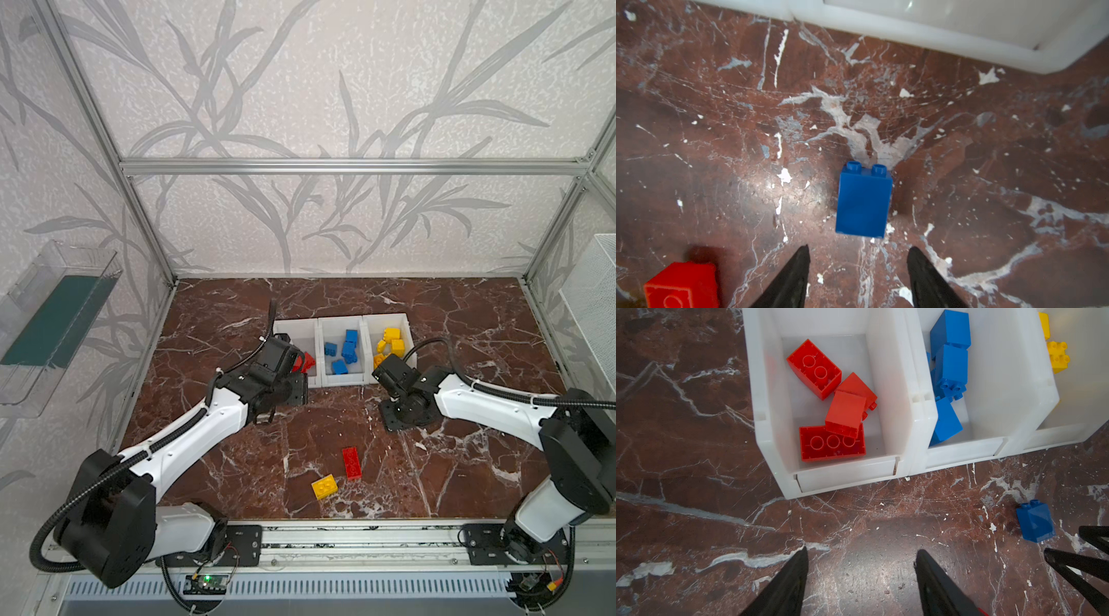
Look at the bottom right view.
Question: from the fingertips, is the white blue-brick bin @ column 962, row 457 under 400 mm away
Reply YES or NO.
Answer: YES

